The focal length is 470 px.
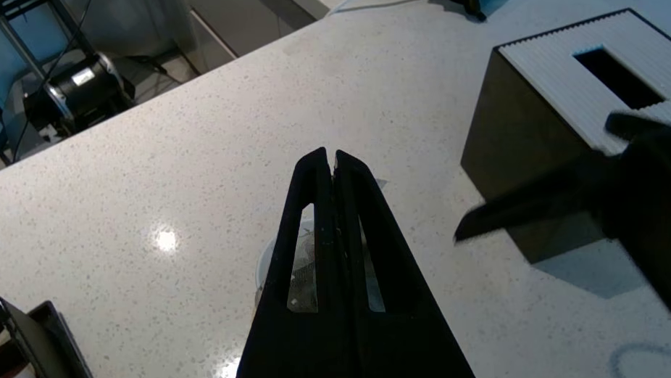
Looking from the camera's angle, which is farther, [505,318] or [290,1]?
[290,1]

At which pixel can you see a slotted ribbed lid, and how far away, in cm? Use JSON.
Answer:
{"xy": [609, 79], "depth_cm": 39.1}

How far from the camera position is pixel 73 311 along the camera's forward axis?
427 millimetres

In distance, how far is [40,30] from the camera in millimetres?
1320

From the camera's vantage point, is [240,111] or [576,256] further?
[240,111]

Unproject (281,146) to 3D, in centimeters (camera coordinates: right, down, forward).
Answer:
(-6.4, -4.8, 54.3)

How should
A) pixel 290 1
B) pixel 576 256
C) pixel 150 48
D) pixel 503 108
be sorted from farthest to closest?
pixel 150 48 → pixel 290 1 → pixel 576 256 → pixel 503 108

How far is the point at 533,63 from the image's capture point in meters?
0.381

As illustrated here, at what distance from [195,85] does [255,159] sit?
15.5 cm

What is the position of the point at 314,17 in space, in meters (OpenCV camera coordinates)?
(-0.036, -0.270, 0.742)

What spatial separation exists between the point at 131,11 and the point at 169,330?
4.935 ft

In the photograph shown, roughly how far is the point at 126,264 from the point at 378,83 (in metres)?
0.365

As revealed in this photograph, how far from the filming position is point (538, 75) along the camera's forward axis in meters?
0.373

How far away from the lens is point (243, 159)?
53.4cm

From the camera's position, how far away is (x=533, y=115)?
37.3cm

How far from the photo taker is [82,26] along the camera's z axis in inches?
59.36

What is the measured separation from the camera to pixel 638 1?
70.9 cm

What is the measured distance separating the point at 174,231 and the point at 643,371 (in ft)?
1.431
